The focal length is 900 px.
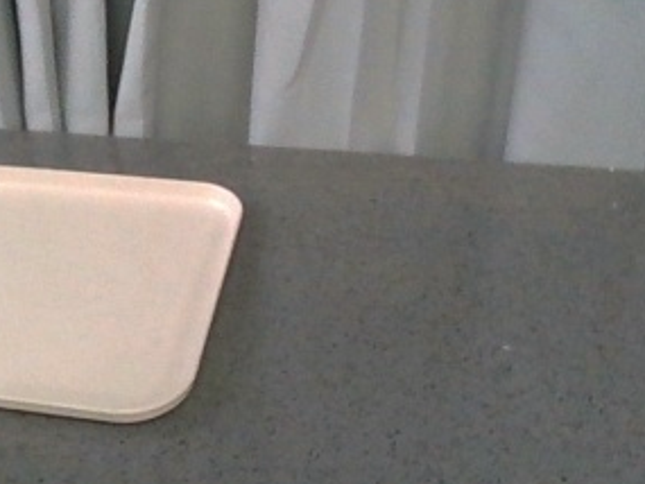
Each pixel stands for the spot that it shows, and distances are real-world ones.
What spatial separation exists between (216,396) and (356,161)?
0.279 m

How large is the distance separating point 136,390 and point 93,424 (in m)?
0.030

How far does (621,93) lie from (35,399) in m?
0.437

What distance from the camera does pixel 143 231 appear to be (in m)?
0.579

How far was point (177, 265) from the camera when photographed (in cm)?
54.9

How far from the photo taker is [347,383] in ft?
1.541

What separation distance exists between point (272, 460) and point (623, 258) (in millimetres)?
284

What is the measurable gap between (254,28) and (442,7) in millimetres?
135

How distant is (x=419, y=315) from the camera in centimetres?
52.3

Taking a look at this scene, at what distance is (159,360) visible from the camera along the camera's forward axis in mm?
473

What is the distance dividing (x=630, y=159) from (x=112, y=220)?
0.369 metres

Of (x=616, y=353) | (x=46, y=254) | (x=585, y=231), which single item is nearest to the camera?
(x=616, y=353)

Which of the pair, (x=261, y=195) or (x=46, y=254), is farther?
(x=261, y=195)

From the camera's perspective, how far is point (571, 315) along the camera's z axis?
53.2 cm

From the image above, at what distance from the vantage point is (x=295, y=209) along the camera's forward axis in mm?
619

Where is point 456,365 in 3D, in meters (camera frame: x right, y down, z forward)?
(0.070, 0.065, 0.488)

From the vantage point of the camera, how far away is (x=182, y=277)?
54.0 cm

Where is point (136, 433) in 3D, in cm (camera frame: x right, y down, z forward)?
(-9.0, 9.2, 42.9)

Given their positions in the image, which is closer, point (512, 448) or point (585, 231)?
point (512, 448)

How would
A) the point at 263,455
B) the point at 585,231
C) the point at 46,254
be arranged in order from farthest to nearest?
the point at 585,231 → the point at 46,254 → the point at 263,455

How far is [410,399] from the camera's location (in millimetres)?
463

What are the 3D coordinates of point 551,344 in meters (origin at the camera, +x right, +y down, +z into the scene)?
(0.124, 0.056, 0.508)

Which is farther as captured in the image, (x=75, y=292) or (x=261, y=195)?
(x=261, y=195)
